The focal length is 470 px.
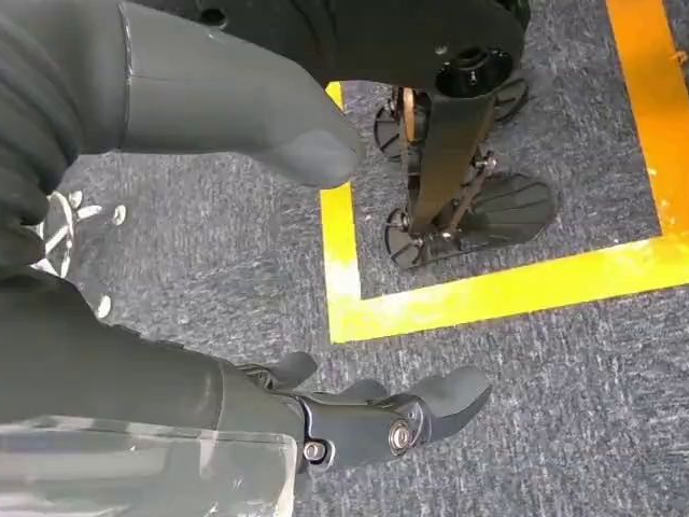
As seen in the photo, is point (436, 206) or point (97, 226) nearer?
point (436, 206)

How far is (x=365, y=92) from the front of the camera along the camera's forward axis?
0.85 m

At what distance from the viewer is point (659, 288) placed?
55.0 cm

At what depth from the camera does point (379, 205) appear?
2.560ft

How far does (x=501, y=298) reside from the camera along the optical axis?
643 millimetres

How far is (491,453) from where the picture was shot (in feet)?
1.98

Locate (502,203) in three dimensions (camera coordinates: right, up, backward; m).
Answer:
(0.227, 0.080, -0.660)

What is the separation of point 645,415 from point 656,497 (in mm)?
89

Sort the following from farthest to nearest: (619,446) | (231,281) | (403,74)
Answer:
(231,281), (619,446), (403,74)

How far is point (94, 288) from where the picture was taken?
111.8 cm

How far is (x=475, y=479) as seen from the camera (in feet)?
1.99

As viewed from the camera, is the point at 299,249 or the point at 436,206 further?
the point at 299,249

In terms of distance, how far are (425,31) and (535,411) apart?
50.2cm

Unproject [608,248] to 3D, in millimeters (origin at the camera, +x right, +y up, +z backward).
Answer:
(343, 13, -587)

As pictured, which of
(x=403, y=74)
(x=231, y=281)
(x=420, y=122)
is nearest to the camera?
(x=403, y=74)

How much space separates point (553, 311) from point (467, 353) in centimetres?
13.0

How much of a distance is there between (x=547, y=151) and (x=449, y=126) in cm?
35.1

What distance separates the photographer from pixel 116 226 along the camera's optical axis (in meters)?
1.13

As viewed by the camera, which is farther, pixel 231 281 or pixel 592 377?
pixel 231 281

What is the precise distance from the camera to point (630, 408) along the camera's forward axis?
536mm

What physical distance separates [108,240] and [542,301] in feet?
3.23

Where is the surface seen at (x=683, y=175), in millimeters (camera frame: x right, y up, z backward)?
(425, 105, -562)

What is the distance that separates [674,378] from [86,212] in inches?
49.98
